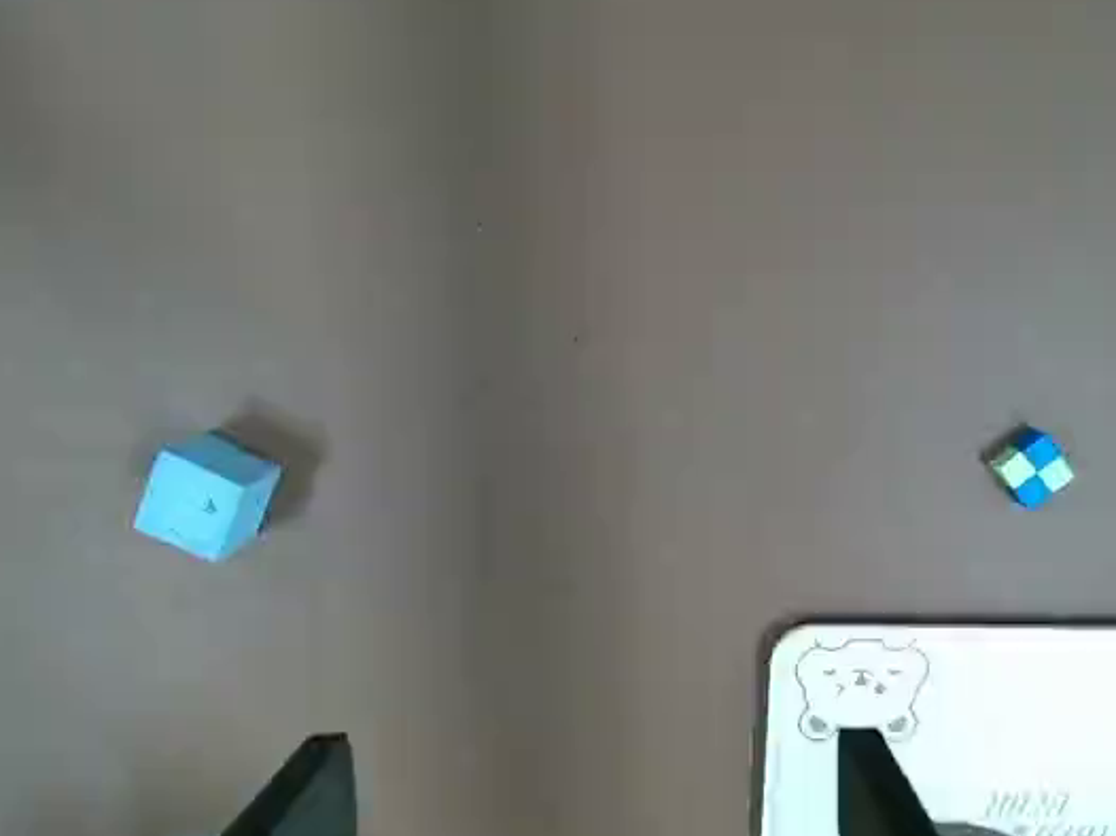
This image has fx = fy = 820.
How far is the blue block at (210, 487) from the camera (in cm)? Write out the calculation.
Actual size ≈ 8.1 cm
Edges: (184, 548), (230, 441)
Apparent size = √((230 - 184)² + (548 - 441)²) = 116 px
Distance from the camera = focal length · actual size / apparent size = 820 · 8.1 / 116 = 57.3 cm
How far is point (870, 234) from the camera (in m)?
0.56
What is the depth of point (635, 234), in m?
0.56
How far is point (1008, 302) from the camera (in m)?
0.57
